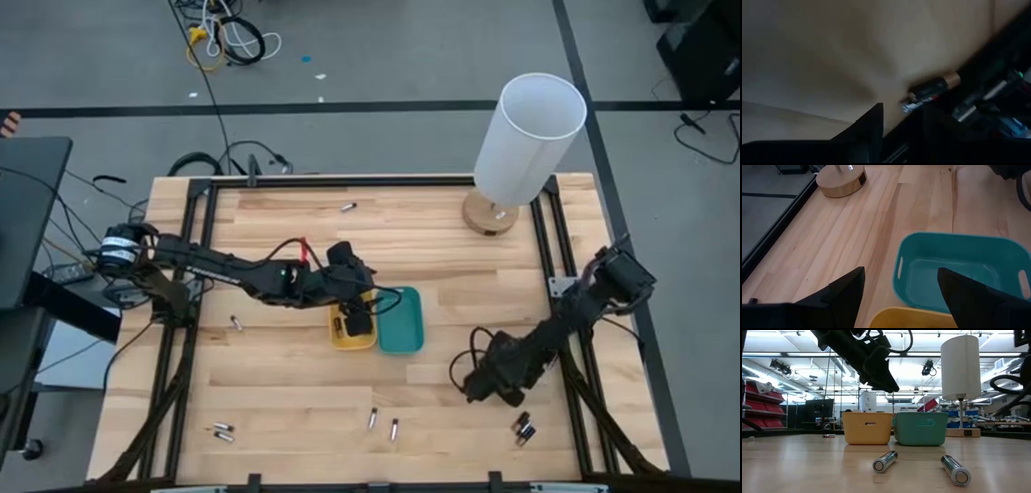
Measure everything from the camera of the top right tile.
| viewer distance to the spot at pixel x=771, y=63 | 6.2 cm |
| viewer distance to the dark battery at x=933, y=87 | 12.5 cm |
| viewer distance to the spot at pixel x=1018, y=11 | 12.2 cm |
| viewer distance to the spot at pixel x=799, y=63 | 6.7 cm |
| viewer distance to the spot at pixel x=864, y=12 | 6.6 cm |
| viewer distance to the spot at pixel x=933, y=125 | 8.3 cm |
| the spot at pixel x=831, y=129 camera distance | 11.0 cm |
